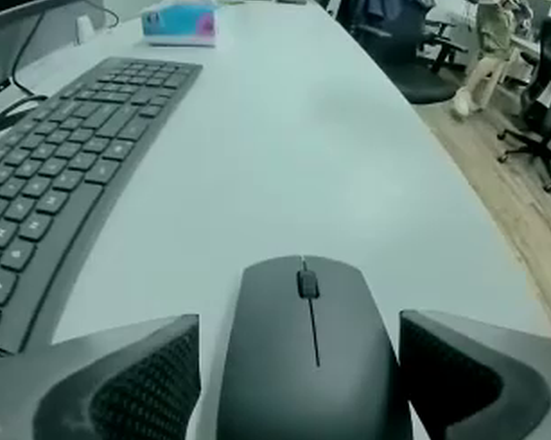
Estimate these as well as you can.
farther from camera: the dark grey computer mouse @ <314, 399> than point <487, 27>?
No.

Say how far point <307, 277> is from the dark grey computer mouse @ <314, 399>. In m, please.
About 0.047 meters.

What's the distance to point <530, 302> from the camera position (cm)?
About 12.4 centimeters.

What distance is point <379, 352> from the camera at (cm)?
About 9.0 centimeters.

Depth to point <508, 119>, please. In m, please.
About 2.016 meters.

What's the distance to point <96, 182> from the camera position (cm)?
About 15.6 centimeters.

